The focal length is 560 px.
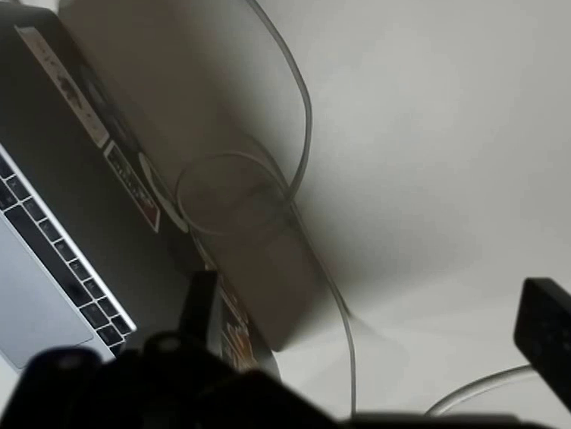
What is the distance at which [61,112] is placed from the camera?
0.792 feet

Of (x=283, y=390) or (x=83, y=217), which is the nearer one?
(x=283, y=390)

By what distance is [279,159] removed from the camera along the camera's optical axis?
390mm

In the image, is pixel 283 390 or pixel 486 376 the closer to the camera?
pixel 283 390

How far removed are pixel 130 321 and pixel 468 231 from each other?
28.2cm

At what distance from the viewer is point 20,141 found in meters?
0.183

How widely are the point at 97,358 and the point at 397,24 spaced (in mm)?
301

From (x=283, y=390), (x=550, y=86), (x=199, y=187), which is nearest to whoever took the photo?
(x=283, y=390)

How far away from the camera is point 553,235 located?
401 millimetres

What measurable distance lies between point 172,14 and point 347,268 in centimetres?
21.7

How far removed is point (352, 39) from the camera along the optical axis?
35.3 cm

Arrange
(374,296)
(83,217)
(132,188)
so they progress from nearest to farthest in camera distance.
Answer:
(83,217), (132,188), (374,296)

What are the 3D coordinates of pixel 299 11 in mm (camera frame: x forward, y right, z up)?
(348, 9, 126)

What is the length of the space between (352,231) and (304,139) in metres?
0.078

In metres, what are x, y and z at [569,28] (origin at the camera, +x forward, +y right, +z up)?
(0.344, 0.170, 0.112)

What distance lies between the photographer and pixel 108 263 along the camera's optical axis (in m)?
0.201

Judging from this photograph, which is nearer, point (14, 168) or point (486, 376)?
point (14, 168)

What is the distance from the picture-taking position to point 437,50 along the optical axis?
354 millimetres

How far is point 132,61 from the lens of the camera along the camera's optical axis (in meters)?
0.366

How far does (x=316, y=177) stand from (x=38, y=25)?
19.7cm

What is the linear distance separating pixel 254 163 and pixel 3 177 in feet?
0.598

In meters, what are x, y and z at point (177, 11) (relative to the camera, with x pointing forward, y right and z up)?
(0.352, -0.068, 0.128)

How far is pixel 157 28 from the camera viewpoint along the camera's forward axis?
1.172 ft
